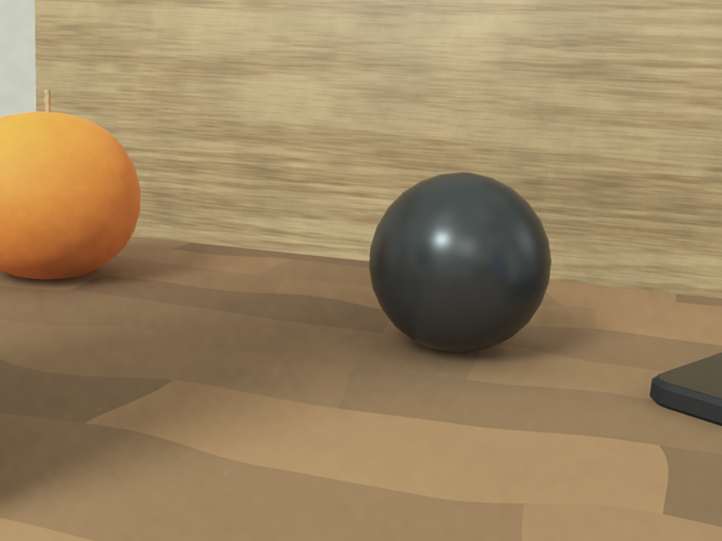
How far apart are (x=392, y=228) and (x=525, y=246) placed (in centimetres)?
4.6

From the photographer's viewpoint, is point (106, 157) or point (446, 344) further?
point (106, 157)

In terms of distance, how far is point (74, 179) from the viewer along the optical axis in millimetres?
349

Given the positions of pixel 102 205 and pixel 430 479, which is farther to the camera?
pixel 102 205

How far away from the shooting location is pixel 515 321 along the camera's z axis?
0.284 metres

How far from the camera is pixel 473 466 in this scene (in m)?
0.206

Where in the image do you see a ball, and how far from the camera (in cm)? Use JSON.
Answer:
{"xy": [459, 262], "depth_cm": 27.0}

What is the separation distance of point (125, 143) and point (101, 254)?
308mm

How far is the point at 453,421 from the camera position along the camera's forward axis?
236mm

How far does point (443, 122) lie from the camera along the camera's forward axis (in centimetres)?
59.2

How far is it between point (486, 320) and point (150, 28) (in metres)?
0.460

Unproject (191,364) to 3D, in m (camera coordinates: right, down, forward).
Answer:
(-0.057, 0.031, 0.273)

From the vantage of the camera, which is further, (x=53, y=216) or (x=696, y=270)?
(x=696, y=270)

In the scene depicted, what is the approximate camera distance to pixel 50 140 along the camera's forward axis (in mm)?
350

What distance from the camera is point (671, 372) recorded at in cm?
26.9

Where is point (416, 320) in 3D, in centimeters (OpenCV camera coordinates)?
(1.9, 1.7, 28.3)

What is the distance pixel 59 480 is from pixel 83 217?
18.9 centimetres

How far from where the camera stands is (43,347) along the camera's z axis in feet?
0.920
